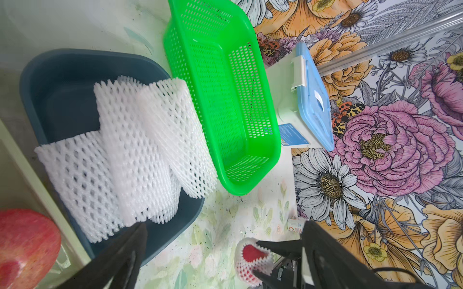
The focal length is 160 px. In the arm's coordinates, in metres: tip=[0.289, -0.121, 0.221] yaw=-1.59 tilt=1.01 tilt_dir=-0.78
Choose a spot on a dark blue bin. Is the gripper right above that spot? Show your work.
Dark blue bin: at (60, 76)
Spot straight below the gripper: (147, 205)
Error right in the image ≈ -0.081 m
Error up in the image ≈ 0.137 m
Image right, in the arm's axes = (cos(yaw), sin(yaw)) = (cos(-1.59), sin(-1.59)) = (-0.019, -1.000)
Image up, in the arm's axes = (-sin(yaw), cos(yaw)) = (1.000, -0.019)
Move = error right × image right + error up × image up = -0.081 × (-0.019, -1.000) + 0.137 × (1.000, -0.019) = (0.139, 0.078) m
Target = tip + move = (0.289, -0.121) + (0.139, 0.078) = (0.428, -0.043) m
Distance to move = √(0.139² + 0.078²) = 0.159 m
Lined up (within 0.02 m)? 0.159 ≥ 0.02, so no
